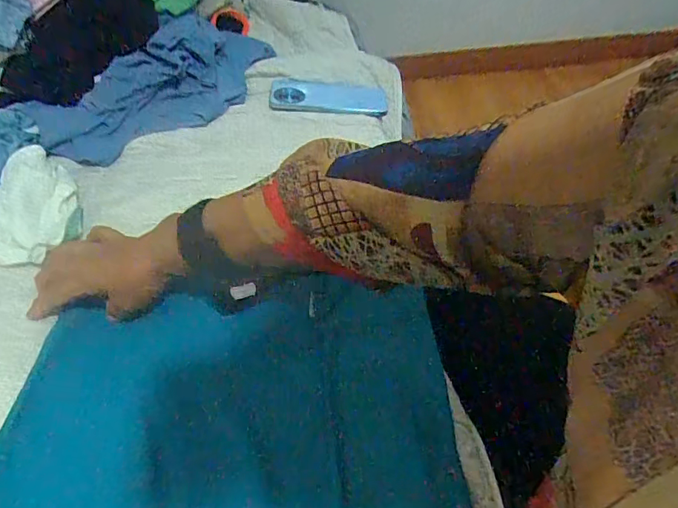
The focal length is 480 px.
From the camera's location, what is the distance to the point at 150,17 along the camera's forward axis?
694 millimetres

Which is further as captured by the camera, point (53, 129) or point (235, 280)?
point (53, 129)

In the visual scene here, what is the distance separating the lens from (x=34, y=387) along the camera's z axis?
0.368m

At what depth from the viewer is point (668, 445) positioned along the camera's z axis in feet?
0.686

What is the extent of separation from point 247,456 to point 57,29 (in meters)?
0.659

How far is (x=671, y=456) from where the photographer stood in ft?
0.681

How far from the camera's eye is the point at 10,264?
1.536ft

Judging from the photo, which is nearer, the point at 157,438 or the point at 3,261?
the point at 157,438

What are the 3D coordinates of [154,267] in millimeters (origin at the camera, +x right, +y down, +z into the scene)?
(-163, 12, 418)

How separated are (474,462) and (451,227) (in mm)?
212

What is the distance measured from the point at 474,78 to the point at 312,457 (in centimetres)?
56.7

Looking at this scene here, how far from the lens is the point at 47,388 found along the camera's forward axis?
1.216 ft

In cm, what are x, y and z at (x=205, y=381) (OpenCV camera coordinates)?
(-11.2, 10.7, 40.0)

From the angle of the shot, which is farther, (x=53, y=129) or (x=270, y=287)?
(x=53, y=129)

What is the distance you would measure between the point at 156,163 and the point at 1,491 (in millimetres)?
404

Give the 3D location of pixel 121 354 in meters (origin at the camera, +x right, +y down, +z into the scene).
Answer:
(-0.181, 0.084, 0.397)

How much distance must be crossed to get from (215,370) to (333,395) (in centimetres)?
10.2

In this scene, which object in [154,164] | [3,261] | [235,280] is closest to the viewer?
[235,280]

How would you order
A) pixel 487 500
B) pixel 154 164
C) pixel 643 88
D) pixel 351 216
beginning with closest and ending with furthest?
pixel 643 88 → pixel 351 216 → pixel 487 500 → pixel 154 164

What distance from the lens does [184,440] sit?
377 millimetres

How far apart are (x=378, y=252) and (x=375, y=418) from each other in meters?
0.166

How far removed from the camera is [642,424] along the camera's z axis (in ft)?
0.720

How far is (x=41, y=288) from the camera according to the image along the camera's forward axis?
45.3cm
